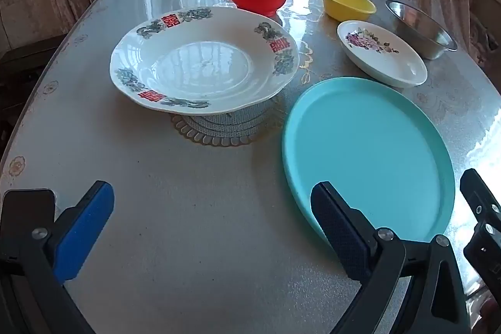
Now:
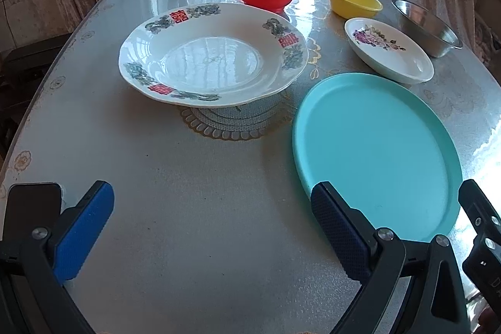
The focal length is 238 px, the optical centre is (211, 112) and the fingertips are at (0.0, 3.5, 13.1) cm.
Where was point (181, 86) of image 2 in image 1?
[171, 93]
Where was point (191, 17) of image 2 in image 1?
[183, 21]
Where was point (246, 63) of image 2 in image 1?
[237, 69]
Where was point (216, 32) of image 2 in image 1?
[208, 36]
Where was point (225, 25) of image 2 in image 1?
[216, 29]
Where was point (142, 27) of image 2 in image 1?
[133, 32]
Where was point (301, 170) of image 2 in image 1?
[290, 176]
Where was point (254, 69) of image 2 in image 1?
[245, 74]
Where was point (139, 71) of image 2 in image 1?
[129, 77]
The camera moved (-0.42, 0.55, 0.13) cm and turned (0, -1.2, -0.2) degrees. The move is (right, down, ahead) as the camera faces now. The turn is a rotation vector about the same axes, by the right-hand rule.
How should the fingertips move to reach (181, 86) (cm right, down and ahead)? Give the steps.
Match in image 1: (171, 93)
Lens distortion: small
Without the rotation = (171, 93) rotated by (0, 1.2, 0.2) degrees = (176, 93)
Disparity in y = 93 − 86 = 7 px, too small to triangulate
Estimated depth ≈ 22.7 cm
Right of the camera = (x − centre x) × depth ÷ focal length = (181 − 211) × 22.7 ÷ 238 = -2.9 cm
Down from the camera = (y − centre y) × depth ÷ focal length = (86 − 112) × 22.7 ÷ 238 = -2.5 cm
Offset = (right, down, depth) − fingertips = (-2.9, -2.5, 22.7) − (0.0, 3.5, 13.1) = (-2.9, -6.0, 9.6) cm
Would the fingertips close on that exact spot? no
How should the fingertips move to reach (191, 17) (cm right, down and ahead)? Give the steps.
Match in image 1: (183, 21)
Lens distortion: small
Without the rotation = (183, 21) rotated by (0, 1.2, 0.2) degrees = (188, 21)
Disparity in y = 21 − 17 = 4 px, too small to triangulate
Estimated depth ≈ 29.7 cm
Right of the camera ≈ -2.7 cm
Down from the camera ≈ -12.6 cm
Offset = (right, down, depth) − fingertips = (-2.7, -12.6, 29.7) − (0.0, 3.5, 13.1) = (-2.7, -16.1, 16.6) cm
Would the fingertips close on that exact spot? no
